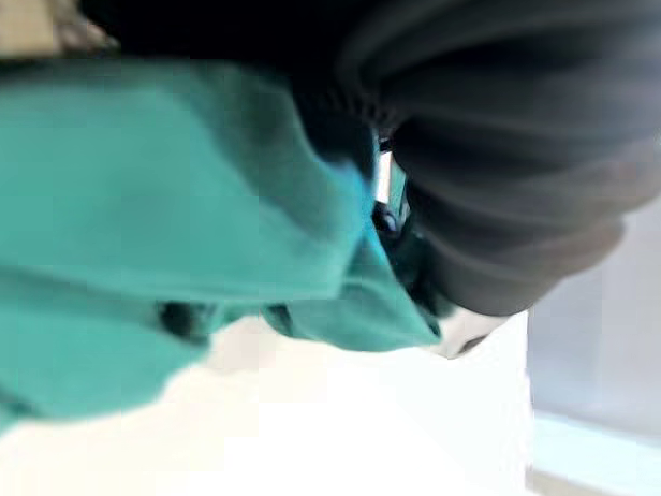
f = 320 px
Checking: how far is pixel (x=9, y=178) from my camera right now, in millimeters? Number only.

102

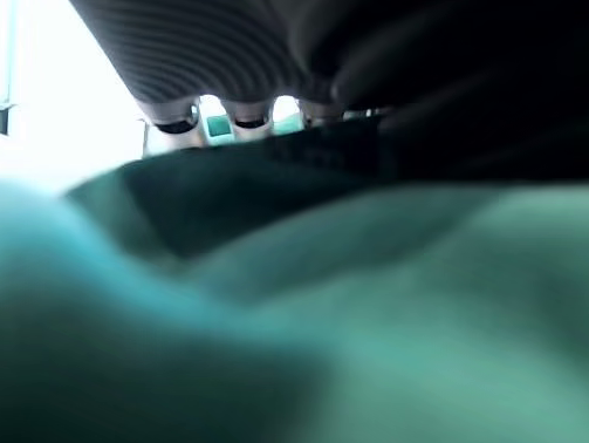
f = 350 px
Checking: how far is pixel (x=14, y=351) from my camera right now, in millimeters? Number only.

45

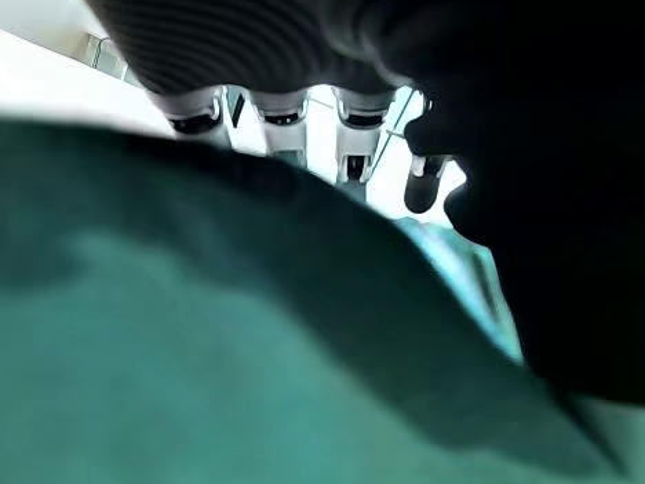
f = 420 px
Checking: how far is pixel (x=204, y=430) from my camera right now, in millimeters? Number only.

79

